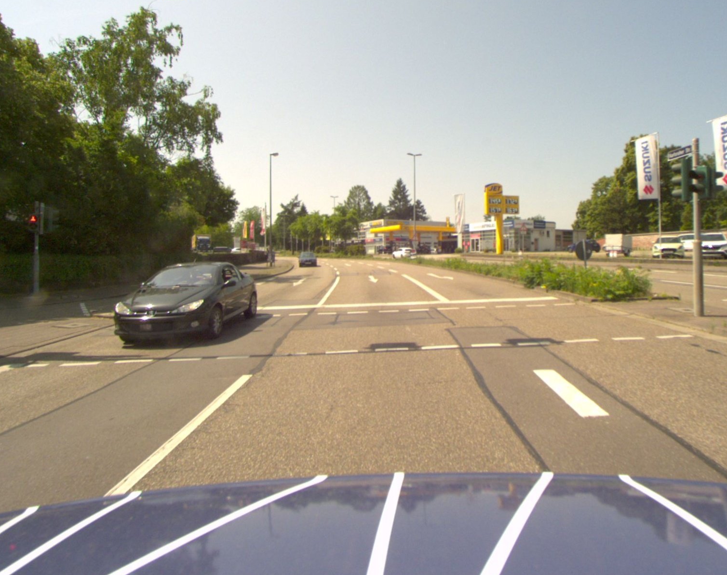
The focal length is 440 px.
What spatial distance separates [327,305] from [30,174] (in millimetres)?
13329

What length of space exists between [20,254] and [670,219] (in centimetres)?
7416

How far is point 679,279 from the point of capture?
16.9 metres

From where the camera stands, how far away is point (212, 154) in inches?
1040

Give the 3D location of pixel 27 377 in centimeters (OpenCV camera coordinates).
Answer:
(-472, 125, 682)

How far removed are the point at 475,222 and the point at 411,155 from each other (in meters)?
30.0

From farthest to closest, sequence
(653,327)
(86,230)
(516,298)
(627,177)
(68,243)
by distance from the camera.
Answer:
(627,177), (86,230), (68,243), (516,298), (653,327)

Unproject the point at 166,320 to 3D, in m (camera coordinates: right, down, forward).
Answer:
(-3.21, 0.52, 7.68)

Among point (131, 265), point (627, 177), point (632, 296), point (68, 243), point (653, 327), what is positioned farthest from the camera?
point (627, 177)

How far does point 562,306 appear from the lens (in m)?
11.1

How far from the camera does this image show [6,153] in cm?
1824

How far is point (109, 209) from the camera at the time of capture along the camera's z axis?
19.9m

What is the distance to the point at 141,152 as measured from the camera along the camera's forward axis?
77.5 ft

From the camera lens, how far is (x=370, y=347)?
764 cm

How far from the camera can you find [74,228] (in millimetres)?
20505

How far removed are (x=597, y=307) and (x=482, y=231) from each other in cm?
5856

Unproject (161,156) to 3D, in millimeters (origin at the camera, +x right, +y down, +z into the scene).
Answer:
(-11804, -7873, 26751)

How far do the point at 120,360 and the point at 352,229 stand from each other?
196ft

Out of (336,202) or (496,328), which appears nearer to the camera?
(496,328)

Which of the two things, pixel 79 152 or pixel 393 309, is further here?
pixel 79 152

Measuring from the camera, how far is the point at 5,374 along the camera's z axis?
7.04 m

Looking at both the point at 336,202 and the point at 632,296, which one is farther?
the point at 336,202

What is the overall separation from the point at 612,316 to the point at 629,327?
1521mm
